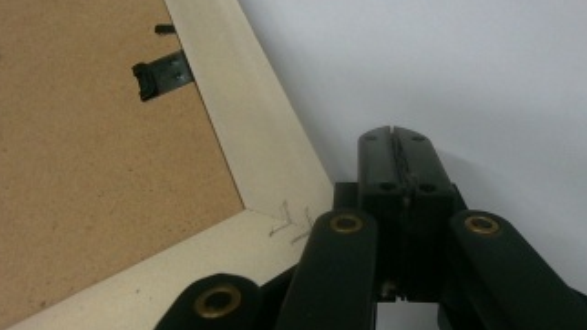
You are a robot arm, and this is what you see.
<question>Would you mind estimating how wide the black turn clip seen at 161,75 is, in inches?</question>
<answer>Approx. 0.7 inches</answer>
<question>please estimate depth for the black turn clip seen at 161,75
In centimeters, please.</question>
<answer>Approx. 15.2 centimeters</answer>
